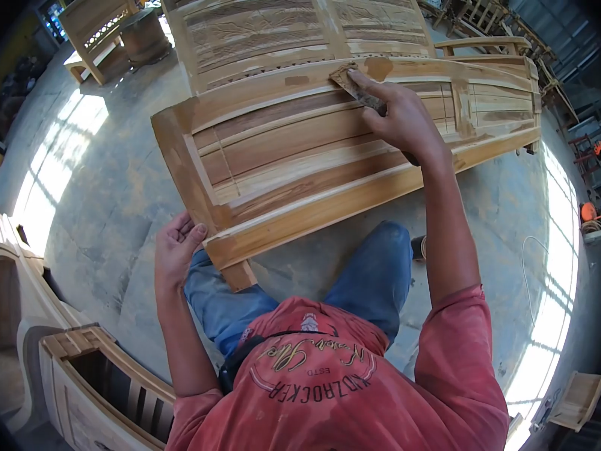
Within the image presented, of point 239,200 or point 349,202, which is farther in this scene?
point 349,202

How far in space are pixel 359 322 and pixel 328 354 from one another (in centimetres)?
18.4

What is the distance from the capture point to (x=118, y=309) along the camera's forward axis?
0.763m

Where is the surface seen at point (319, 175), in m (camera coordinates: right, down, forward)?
(0.029, -0.077, 0.350)

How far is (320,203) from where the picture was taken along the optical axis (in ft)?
1.177

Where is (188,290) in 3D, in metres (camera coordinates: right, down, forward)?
(-0.291, 0.164, 0.530)

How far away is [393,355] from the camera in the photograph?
803mm

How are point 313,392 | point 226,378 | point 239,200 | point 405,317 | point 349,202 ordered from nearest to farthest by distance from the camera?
1. point 313,392
2. point 239,200
3. point 349,202
4. point 226,378
5. point 405,317

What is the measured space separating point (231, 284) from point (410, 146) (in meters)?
0.345

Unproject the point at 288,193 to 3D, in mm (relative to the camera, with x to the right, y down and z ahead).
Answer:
(-18, -48, 344)

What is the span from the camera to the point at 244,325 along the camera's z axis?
493 mm

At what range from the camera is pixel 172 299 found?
0.302 m

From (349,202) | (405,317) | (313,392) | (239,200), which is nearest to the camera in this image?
(313,392)

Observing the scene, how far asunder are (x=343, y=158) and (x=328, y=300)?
35.4 cm

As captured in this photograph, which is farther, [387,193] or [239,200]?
[387,193]

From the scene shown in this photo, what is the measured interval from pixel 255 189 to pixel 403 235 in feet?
1.339

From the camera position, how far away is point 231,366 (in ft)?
1.307

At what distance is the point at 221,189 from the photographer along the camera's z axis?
0.318 m

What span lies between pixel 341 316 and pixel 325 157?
1.158 ft

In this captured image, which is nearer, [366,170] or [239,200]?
[239,200]

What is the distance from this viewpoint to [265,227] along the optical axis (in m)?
0.345

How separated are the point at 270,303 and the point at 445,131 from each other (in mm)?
580

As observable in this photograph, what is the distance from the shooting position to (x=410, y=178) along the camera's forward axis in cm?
37.9
